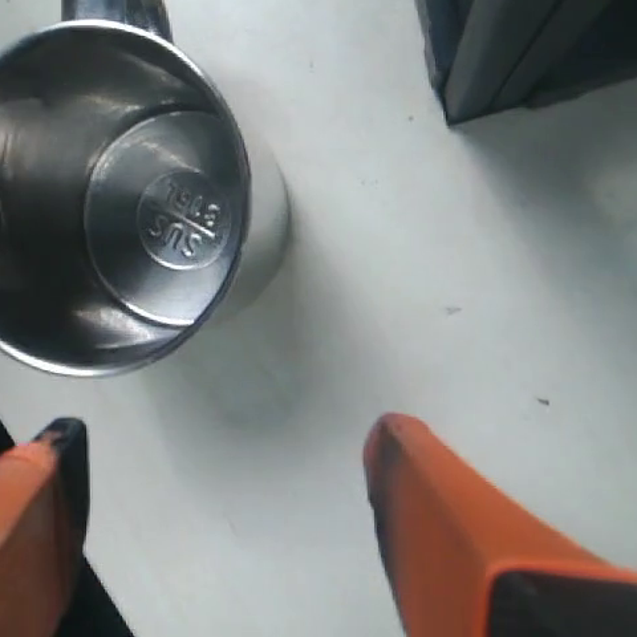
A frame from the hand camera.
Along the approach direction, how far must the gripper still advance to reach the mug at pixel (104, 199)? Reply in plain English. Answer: Measured along the approach axis, the fingertips are short of the mug at pixel (104, 199) by 110 millimeters.
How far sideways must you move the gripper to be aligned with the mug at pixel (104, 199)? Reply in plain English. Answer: The left/right gap between the gripper fingers and the mug at pixel (104, 199) measures 42 millimeters left.
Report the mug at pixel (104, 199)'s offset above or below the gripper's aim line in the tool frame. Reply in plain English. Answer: For the arm to point straight at the mug at pixel (104, 199), its up/down shift in the gripper frame is 26 millimeters up.
